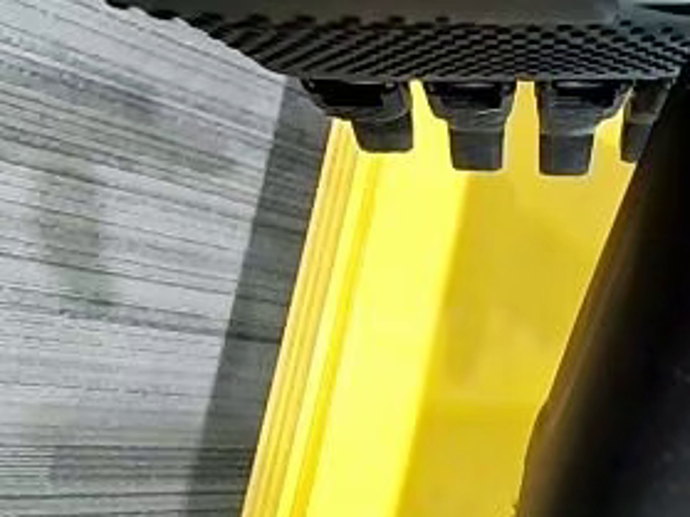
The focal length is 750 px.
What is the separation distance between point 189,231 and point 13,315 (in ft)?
0.440

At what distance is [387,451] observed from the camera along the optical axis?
554 millimetres

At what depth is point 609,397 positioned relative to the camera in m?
0.079

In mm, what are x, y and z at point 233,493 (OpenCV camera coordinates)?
(-91, 206, 718)

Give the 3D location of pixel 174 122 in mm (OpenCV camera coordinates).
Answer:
(-132, -111, 654)

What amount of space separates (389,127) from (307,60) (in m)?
0.087

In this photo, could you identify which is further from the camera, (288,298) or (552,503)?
(288,298)

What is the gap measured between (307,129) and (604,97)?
0.583 m

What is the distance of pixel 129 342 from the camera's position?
2.154 feet

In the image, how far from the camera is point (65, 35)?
0.610 metres

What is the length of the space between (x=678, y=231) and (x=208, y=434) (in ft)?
2.186

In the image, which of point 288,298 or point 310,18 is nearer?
point 310,18

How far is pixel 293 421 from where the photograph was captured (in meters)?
0.531

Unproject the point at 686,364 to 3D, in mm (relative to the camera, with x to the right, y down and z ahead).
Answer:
(33, 11, 69)

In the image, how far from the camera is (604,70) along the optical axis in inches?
3.91

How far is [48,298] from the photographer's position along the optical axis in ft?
2.049

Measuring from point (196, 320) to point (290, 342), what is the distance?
0.153m

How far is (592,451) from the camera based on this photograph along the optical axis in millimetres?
82

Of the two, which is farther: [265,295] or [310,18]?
[265,295]

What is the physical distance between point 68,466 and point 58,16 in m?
0.335

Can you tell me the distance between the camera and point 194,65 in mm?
657
